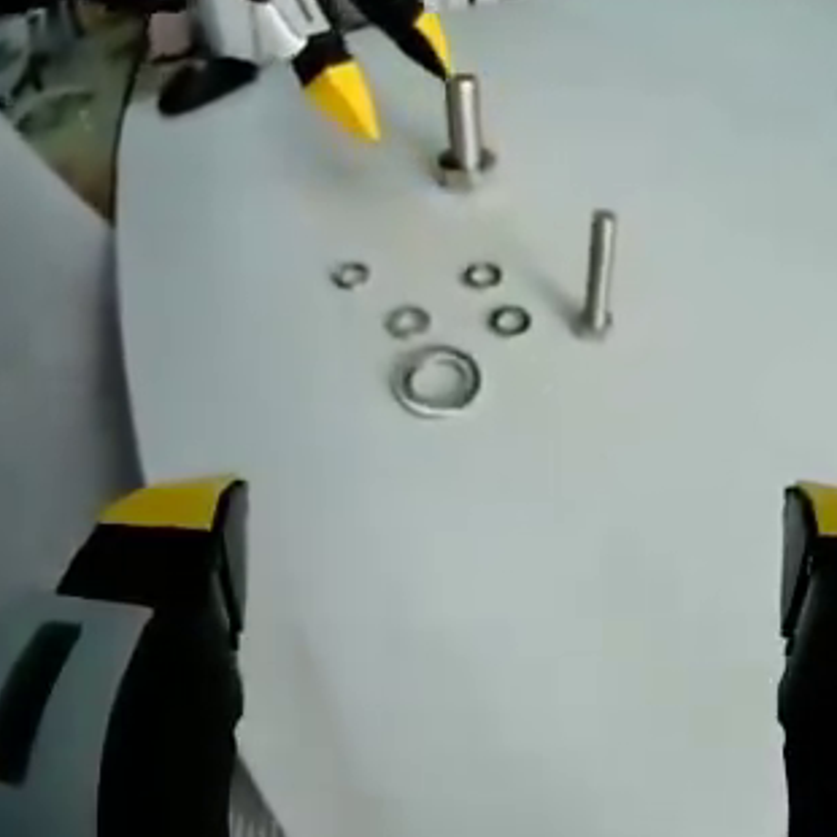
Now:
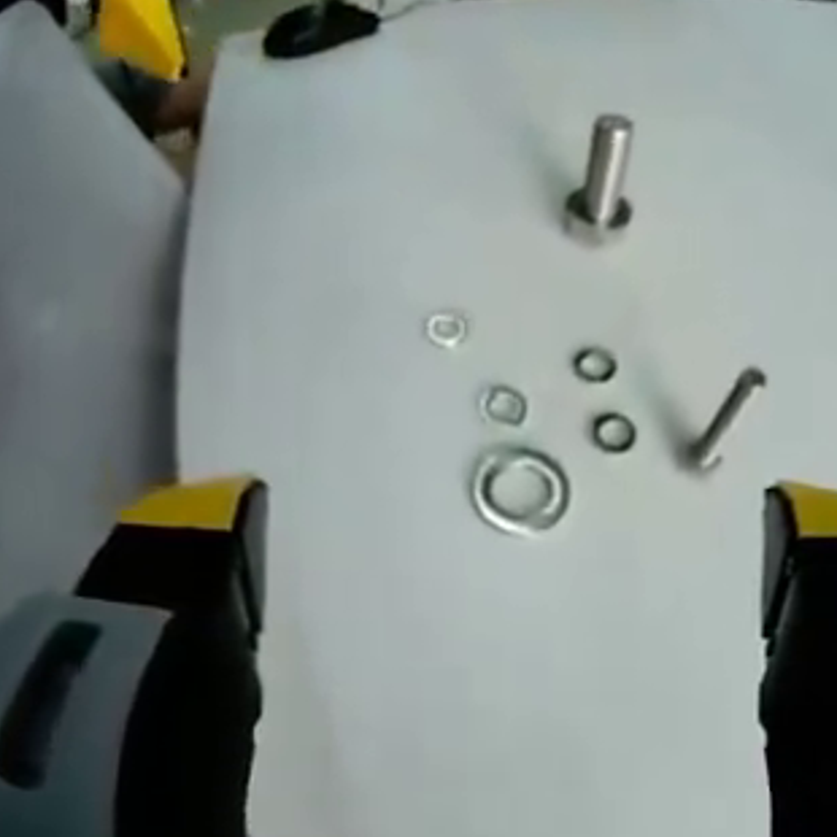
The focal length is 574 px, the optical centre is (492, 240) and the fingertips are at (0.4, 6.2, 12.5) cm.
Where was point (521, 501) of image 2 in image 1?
[438, 388]
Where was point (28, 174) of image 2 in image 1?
out of view
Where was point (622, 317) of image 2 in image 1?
[501, 235]
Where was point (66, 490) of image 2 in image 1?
[30, 491]
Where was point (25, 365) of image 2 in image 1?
out of view
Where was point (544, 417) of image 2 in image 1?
[446, 322]
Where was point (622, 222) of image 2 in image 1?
[489, 165]
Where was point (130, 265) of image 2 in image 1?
[70, 302]
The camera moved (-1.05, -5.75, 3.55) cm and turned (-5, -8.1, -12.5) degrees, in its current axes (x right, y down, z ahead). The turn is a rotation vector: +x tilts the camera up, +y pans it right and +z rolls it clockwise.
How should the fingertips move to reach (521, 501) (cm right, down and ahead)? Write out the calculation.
In image 1: (438, 388)
Lens distortion: too large to triangulate
Depth ≈ 19.3 cm
Right of the camera ≈ 1.0 cm
Down from the camera ≈ 9.4 cm
From the fingertips = (right, down, depth) − fingertips = (1.0, 9.4, 19.3) − (0.4, 6.2, 12.5) = (0.6, 3.2, 6.8) cm
Between the fingers? no
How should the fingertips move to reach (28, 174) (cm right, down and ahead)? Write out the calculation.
In image 1: out of view, so can't triangulate
Depth ≈ 20.1 cm
Right of the camera ≈ -21.7 cm
Down from the camera ≈ -3.1 cm
From the fingertips = (right, down, depth) − fingertips = (-21.7, -3.1, 20.1) − (0.4, 6.2, 12.5) = (-22.1, -9.3, 7.6) cm
Between the fingers? no
